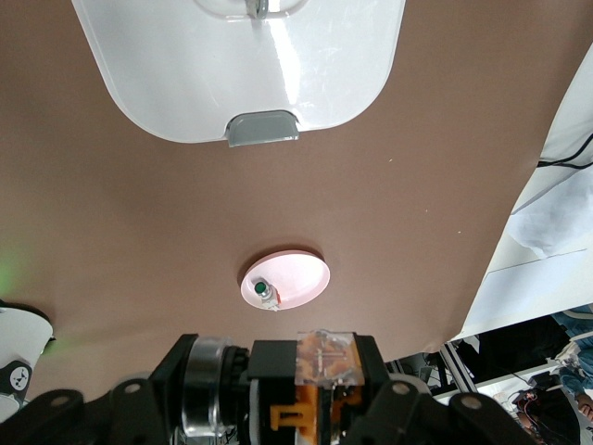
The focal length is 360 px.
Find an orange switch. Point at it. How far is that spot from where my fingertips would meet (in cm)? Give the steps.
Where the fingertips would meet: at (276, 362), depth: about 16.4 cm
Orange switch: at (304, 414), depth: about 11.6 cm
Ahead = object depth - fingertip depth = 11.6 - 16.4 = -4.8 cm
Right of the fingertips: about 1.2 cm
Down from the fingertips: about -0.1 cm
Straight-line distance = sqrt(ahead^2 + right^2 + down^2) = sqrt((-4.8)^2 + 1.2^2 + (-0.1)^2) = 4.9 cm
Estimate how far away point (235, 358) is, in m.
0.129
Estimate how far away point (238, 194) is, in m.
0.566
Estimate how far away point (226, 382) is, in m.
0.120
